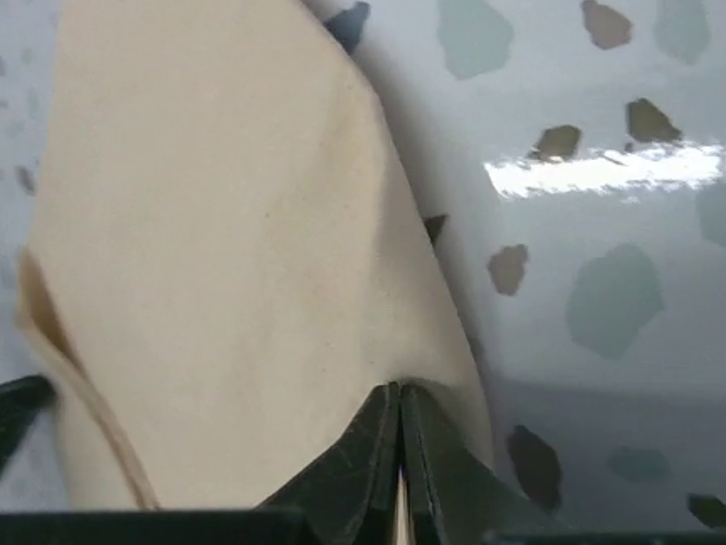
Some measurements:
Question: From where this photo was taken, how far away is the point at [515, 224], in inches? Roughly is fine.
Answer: The point at [515, 224] appears at a camera distance of 5 in.

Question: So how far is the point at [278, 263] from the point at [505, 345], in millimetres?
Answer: The Euclidean distance from the point at [278, 263] to the point at [505, 345] measures 71 mm.

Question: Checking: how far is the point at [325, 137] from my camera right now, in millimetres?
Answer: The range from the camera to the point at [325, 137] is 153 mm.

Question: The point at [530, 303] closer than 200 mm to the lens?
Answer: Yes

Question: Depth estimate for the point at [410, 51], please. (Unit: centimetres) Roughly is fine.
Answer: Relative to the camera, the point at [410, 51] sits at a depth of 14 cm.

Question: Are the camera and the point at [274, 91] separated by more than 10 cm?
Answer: Yes

